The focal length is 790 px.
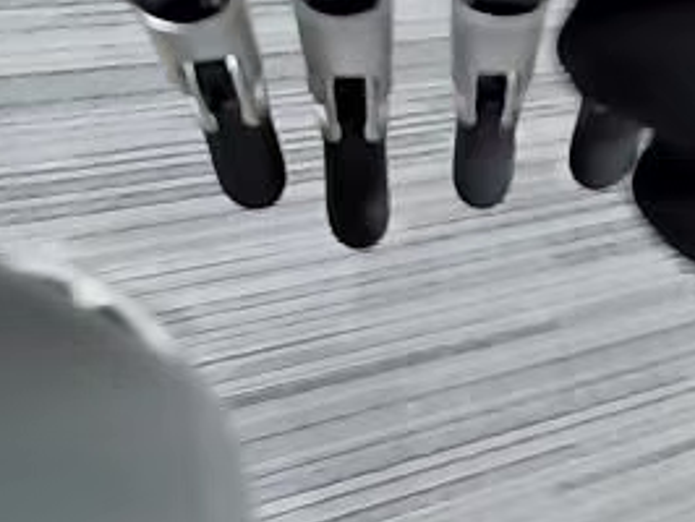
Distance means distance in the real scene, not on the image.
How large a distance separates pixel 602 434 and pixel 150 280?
381mm

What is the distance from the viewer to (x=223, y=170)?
176 mm

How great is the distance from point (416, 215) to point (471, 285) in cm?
7.1

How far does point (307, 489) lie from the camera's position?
55.7cm

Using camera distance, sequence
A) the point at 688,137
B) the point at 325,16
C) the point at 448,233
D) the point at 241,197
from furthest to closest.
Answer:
the point at 448,233 > the point at 241,197 > the point at 325,16 > the point at 688,137

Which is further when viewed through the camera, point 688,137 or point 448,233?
point 448,233

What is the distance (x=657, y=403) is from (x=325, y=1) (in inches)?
24.32

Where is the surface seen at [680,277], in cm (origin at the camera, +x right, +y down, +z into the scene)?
(30.3, 1.4, 69.0)

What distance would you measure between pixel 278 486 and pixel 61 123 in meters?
0.28

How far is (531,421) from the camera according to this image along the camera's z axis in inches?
24.39

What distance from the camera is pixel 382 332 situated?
59.7cm

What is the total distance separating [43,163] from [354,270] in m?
0.22

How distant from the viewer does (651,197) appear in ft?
0.20

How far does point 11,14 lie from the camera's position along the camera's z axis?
0.57 meters

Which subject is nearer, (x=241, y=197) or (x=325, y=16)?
(x=325, y=16)

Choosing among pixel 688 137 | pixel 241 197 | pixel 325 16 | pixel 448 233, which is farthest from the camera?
pixel 448 233

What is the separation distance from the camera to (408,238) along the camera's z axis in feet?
2.03

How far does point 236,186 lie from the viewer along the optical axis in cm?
18.0

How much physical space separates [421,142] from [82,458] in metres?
0.51

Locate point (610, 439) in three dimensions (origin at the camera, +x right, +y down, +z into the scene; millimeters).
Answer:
(225, 150, 639)

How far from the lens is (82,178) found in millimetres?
558

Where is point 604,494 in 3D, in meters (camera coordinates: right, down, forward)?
(0.218, 0.195, 0.628)
